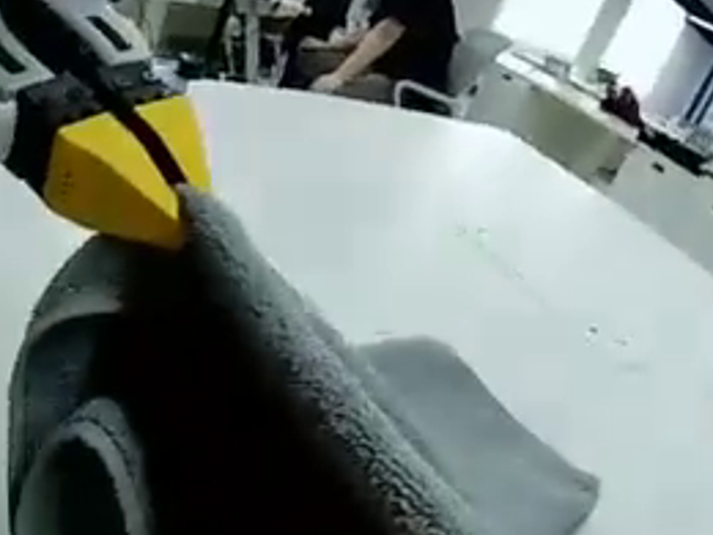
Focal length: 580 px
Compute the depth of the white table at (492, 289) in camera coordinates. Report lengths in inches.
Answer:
approx. 22.6in
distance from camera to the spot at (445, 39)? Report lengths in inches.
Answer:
approx. 88.0in
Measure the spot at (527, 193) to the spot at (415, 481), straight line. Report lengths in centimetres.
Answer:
approx. 89.2cm
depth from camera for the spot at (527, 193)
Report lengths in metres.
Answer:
approx. 0.942m
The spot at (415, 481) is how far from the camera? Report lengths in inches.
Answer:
approx. 4.4in
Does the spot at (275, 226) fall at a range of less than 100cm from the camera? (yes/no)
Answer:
yes
